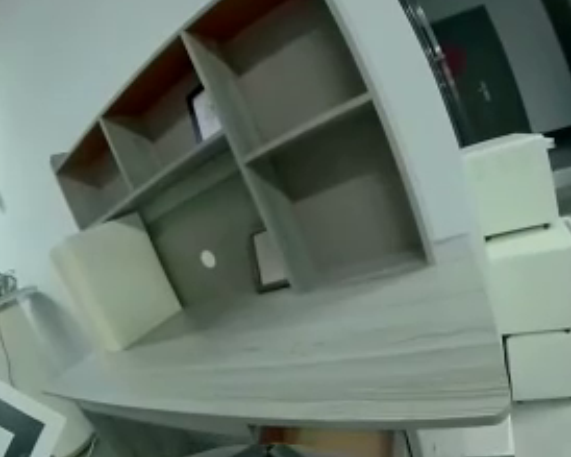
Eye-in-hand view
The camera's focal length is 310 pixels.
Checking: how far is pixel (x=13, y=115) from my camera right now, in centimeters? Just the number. 109.0
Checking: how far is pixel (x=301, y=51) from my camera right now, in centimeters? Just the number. 59.0
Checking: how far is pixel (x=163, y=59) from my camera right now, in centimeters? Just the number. 60.1
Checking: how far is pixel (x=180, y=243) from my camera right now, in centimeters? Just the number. 86.6
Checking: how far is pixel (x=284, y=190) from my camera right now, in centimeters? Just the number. 66.7
